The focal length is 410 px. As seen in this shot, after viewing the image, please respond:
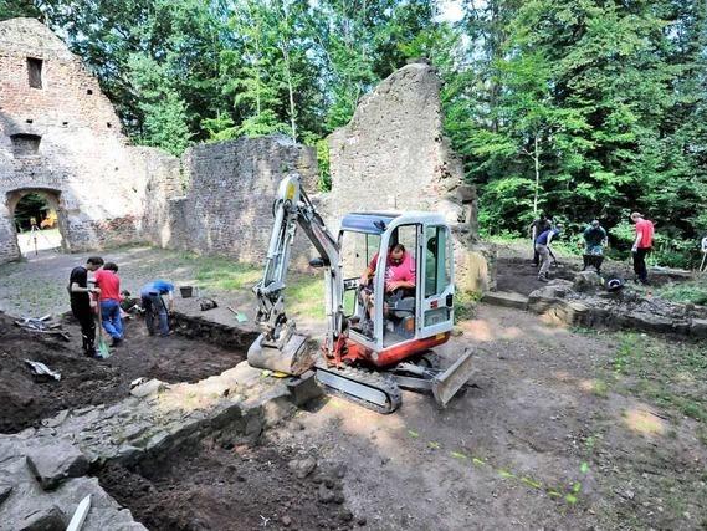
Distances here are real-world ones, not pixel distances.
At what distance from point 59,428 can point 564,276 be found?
10.8 m

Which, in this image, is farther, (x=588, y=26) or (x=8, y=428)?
(x=588, y=26)

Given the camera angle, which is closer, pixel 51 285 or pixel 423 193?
pixel 423 193

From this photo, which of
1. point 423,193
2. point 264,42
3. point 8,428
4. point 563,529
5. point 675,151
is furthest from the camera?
point 264,42

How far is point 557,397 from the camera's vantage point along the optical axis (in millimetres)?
5118

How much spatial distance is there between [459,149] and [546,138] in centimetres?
339

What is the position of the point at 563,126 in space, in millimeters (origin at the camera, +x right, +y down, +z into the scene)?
(7645, -5075, 15385)

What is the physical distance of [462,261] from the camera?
8.66m

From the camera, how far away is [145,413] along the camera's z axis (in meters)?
4.01

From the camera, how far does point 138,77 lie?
19831 mm

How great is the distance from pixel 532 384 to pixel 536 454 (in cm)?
150

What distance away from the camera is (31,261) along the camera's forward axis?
556 inches

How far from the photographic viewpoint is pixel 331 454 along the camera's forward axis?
411 centimetres

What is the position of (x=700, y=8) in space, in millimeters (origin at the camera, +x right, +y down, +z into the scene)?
(14031, -10424, 17305)

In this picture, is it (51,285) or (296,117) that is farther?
(296,117)

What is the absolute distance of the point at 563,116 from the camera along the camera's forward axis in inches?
609

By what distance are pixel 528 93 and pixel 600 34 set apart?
295cm

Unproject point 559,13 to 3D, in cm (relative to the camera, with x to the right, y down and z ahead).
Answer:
(740, -907, 1516)

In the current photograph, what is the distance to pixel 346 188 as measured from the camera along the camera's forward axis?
10.4 m

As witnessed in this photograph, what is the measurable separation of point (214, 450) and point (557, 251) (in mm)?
13413

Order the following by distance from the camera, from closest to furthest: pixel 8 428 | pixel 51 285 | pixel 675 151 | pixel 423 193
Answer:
1. pixel 8 428
2. pixel 423 193
3. pixel 51 285
4. pixel 675 151

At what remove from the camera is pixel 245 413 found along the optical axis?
14.0 ft

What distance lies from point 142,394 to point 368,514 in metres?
2.69
